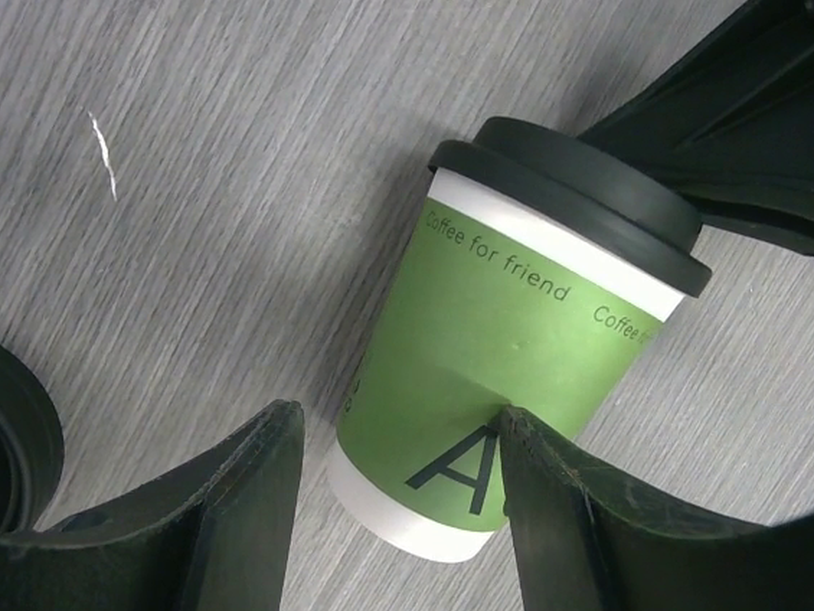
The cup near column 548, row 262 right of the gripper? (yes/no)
Yes
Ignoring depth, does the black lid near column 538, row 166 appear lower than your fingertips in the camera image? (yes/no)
No.
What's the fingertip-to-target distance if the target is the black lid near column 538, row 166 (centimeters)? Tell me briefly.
Looks like 7.2 cm.
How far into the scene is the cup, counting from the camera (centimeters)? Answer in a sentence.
Its depth is about 14.0 cm.
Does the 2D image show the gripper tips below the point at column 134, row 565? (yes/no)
No.
